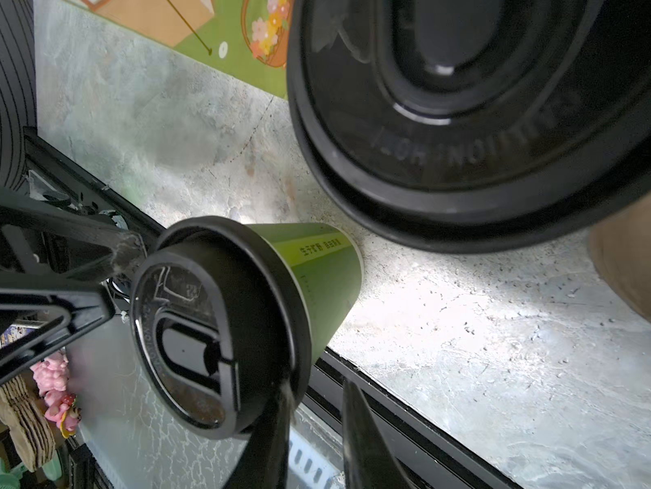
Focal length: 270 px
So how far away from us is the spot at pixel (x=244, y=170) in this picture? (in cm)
23.1 centimeters or so.
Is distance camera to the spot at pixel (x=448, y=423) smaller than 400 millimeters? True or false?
True
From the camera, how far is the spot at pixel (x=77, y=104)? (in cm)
Somewhere near 34.2 centimeters.
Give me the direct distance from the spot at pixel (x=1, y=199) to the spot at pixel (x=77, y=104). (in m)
It's about 0.318 meters.
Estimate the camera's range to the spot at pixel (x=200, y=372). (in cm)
Somewhere near 9.5 centimeters.
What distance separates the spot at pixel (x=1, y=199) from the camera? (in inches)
The depth is 4.8 inches.
